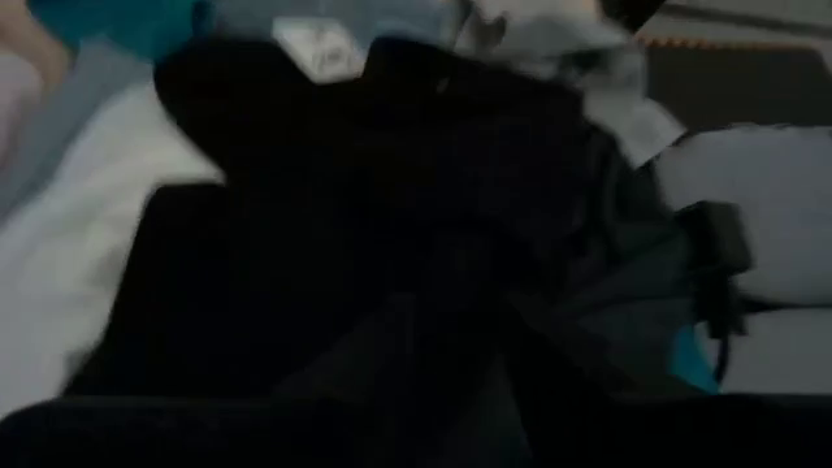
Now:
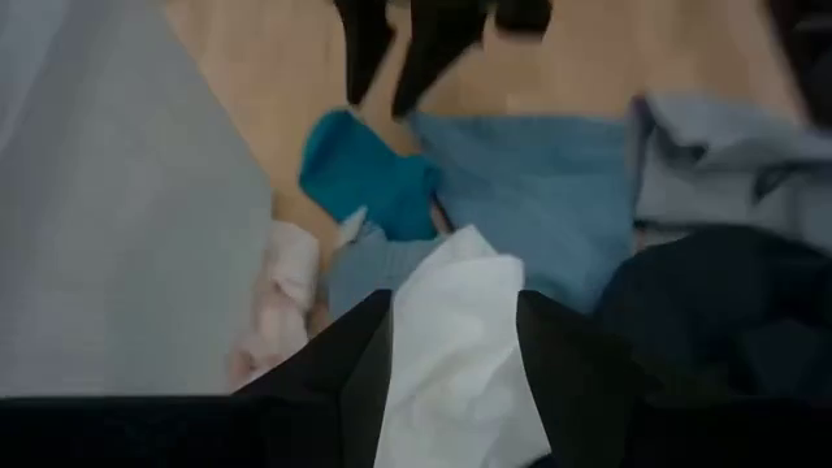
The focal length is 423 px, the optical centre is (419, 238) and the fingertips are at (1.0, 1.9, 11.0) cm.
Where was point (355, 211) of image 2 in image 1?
[93, 34]
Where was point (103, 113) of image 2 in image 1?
out of view
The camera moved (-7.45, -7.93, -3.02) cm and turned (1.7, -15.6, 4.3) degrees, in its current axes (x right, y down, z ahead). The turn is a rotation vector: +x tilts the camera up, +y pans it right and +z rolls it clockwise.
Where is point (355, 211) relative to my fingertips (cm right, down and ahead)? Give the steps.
In image 1: (93, 34)
Lens distortion: small
Without the rotation = (93, 34) rotated by (-1.7, 15.6, -4.3) degrees = (239, 95)
Disparity in x = 239 - 355 = -116 px
Pixels from centre = 239 - 419 = -180 px
Depth = (focal length * move right - pixels from centre * move ahead) / disparity = (423 * (-7.45) - (-180) * (-3.02)) / (-116) = (-3151.35 - 543.6) / (-116) = -3694.95 / (-116) = 31.9 cm
Right of the camera = (x - centre x) * depth / focal length = (355 - 419) * 31.9 / 423 = -4.8 cm
Down from the camera = (y - centre y) * depth / focal length = (211 - 238) * 31.9 / 423 = -2.0 cm
From the fingertips = (right, down, depth) - fingertips = (-4.8, -2.0, 31.9) - (1.0, 1.9, 11.0) = (-5.8, -3.9, 20.9) cm
Between the fingers? no
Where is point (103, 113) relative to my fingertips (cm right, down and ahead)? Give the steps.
In image 1: out of view, so can't triangulate
Depth ≈ 16.4 cm
Right of the camera ≈ -12.4 cm
Down from the camera ≈ -4.9 cm
From the fingertips = (right, down, depth) - fingertips = (-12.4, -4.9, 16.4) - (1.0, 1.9, 11.0) = (-13.4, -6.8, 5.4) cm
Between the fingers? no
